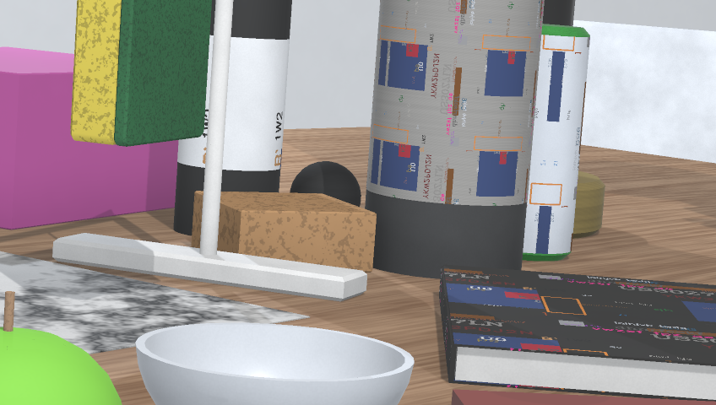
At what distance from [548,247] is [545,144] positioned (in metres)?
0.06

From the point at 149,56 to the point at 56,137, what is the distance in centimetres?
28.5

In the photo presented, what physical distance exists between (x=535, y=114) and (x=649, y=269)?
0.11 metres

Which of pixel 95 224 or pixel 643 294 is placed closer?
pixel 643 294

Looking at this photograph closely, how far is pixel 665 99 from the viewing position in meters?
2.14

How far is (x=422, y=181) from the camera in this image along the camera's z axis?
101.6 centimetres

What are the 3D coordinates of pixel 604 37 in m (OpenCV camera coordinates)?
(0.274, -0.184, 2.160)

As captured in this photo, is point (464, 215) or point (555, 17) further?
point (555, 17)

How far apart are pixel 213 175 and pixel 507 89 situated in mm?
166

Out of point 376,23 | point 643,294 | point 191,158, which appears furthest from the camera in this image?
point 376,23

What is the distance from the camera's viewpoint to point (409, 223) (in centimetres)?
102.1

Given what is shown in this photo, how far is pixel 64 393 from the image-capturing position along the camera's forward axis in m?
0.49

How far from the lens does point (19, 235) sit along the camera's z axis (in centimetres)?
106.1

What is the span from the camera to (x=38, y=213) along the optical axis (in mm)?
1099

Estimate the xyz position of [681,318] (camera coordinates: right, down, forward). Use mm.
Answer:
(143, 51, 859)

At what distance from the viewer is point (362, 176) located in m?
1.48

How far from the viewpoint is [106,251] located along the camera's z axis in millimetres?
973
